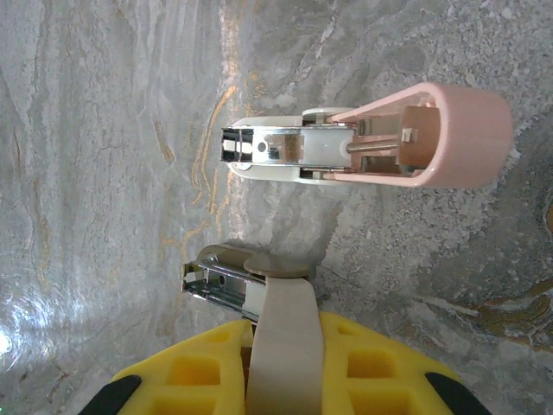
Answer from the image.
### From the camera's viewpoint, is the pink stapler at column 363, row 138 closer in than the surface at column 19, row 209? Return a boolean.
true

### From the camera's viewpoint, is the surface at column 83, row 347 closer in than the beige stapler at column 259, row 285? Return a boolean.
false

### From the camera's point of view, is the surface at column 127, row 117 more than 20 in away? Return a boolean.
false

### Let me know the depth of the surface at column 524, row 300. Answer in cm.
11.8 cm

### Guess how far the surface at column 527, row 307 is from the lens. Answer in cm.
11.8 cm

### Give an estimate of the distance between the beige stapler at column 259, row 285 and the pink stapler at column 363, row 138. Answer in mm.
63 mm

